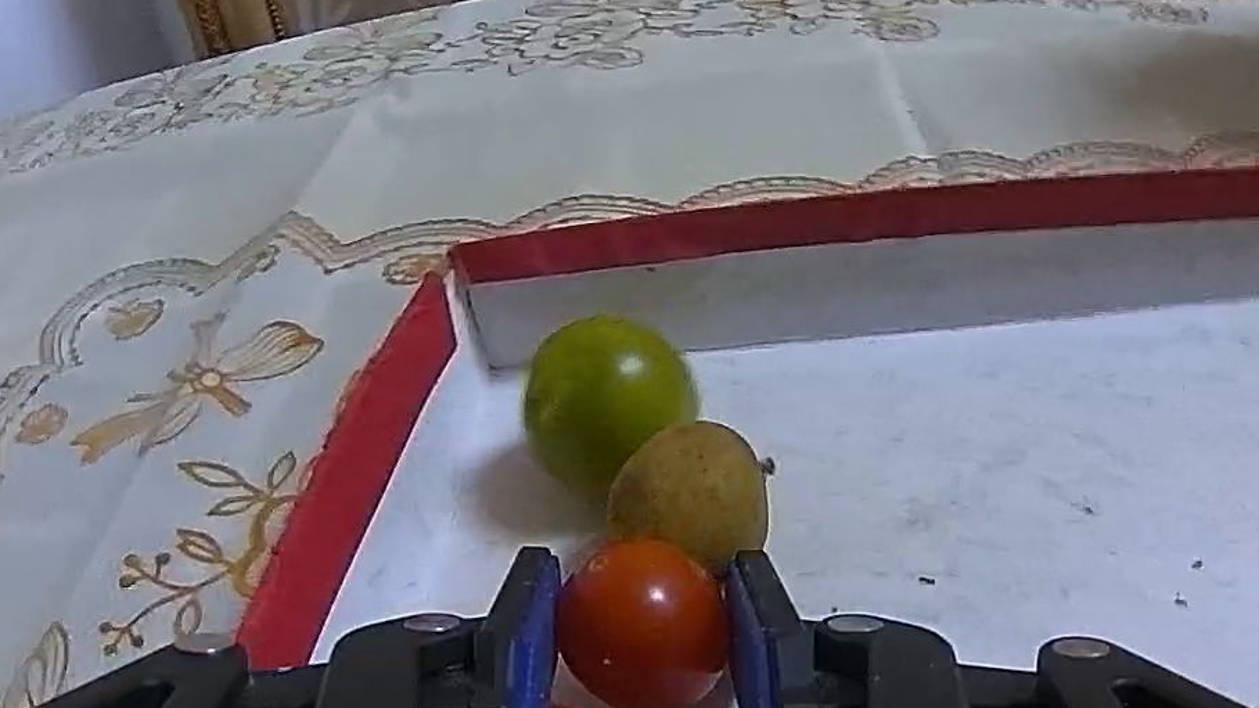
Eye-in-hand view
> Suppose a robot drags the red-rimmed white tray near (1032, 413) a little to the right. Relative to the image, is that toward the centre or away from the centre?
away from the centre
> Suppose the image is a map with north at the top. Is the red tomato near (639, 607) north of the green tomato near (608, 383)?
no
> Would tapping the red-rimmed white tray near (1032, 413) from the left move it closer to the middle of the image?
no
